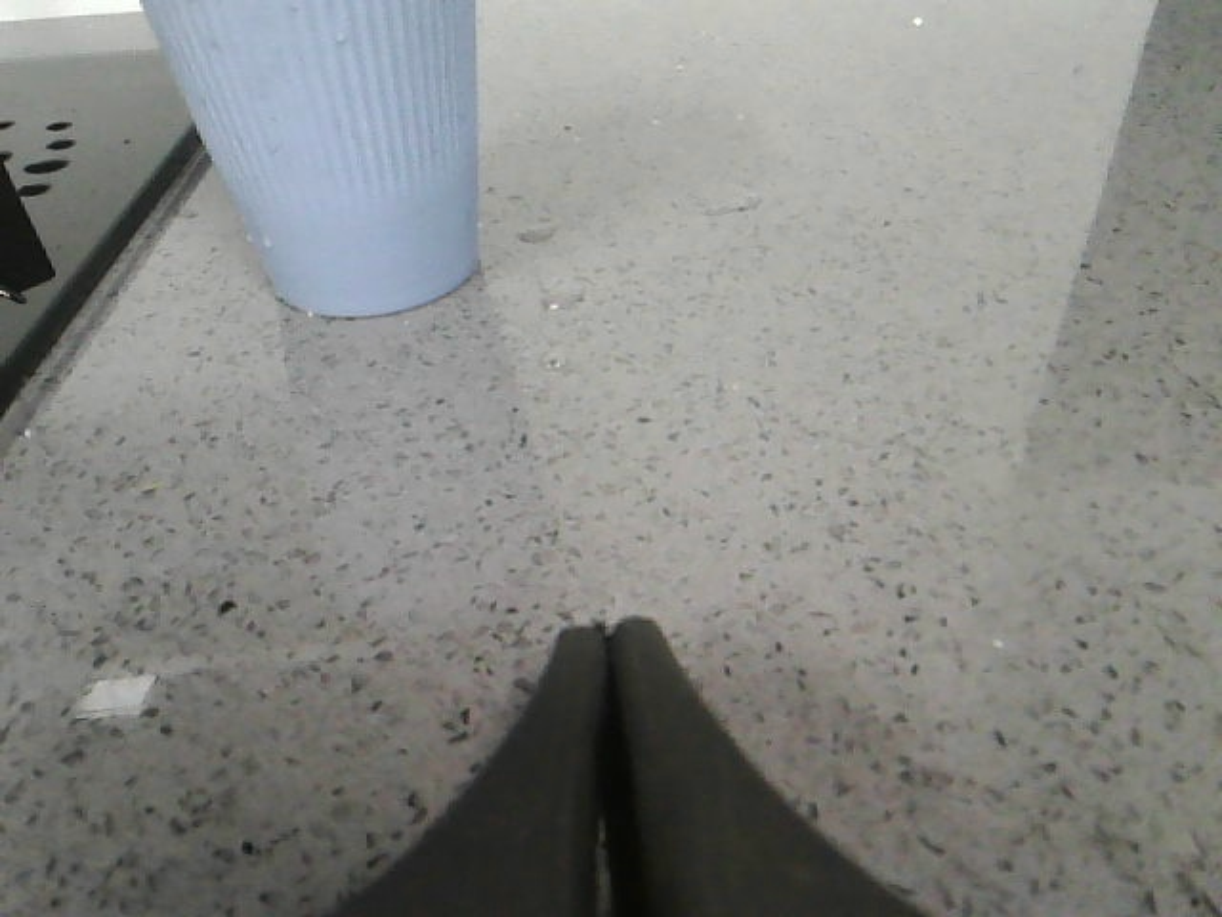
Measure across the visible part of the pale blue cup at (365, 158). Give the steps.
True span ≈ 6.2 cm
Endpoints: (210, 158), (478, 158)
Apparent span = 478 - 210 = 268 px
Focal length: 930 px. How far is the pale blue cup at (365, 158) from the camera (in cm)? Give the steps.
Depth = focal length * true span / apparent span = 930 * 6.2 / 268 = 21.5 cm
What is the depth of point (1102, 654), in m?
0.15
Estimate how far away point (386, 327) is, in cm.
23.6
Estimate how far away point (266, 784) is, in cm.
13.7
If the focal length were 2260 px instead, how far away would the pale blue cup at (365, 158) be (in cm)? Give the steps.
Depth = focal length * true span / apparent span = 2260 * 6.2 / 268 = 52.3 cm
